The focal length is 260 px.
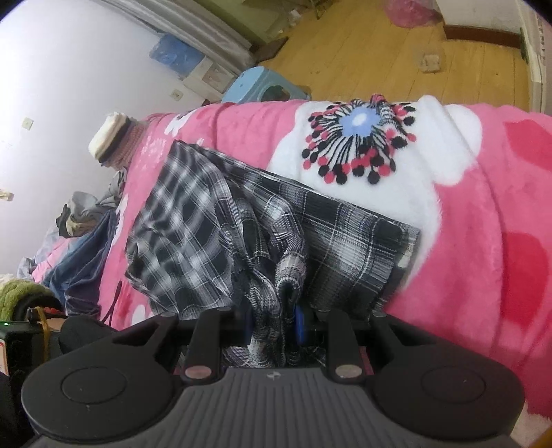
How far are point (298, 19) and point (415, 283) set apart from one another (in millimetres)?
2301

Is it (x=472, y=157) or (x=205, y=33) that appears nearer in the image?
(x=472, y=157)

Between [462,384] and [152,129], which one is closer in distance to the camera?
[462,384]

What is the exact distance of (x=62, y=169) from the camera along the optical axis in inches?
57.07

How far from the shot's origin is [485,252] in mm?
95

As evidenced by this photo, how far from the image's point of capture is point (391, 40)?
839 mm

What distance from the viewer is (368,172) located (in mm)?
167

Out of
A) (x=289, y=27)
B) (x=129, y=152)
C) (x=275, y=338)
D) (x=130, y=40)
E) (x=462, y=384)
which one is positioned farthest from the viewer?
(x=289, y=27)

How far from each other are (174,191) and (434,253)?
376 millimetres

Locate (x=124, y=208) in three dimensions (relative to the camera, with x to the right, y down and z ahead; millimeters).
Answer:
(-492, -92, 738)

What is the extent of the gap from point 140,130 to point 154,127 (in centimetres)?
18.1

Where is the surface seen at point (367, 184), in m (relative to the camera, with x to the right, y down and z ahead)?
(0.063, -0.035, 0.165)

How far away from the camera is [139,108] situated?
5.425ft

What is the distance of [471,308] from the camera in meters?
0.093

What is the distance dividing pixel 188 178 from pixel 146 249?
13.2 centimetres

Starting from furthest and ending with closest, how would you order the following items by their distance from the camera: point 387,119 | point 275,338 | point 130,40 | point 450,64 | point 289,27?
point 289,27 > point 130,40 > point 450,64 > point 387,119 > point 275,338

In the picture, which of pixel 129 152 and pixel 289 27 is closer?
pixel 129 152

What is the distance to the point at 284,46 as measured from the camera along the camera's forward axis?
1504 mm

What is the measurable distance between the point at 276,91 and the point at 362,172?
1020 millimetres

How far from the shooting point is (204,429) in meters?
0.038

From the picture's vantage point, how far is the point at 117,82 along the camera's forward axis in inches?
56.84

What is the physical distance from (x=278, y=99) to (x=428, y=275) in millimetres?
1115

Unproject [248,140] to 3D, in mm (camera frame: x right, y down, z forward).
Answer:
(-32, -118, 303)
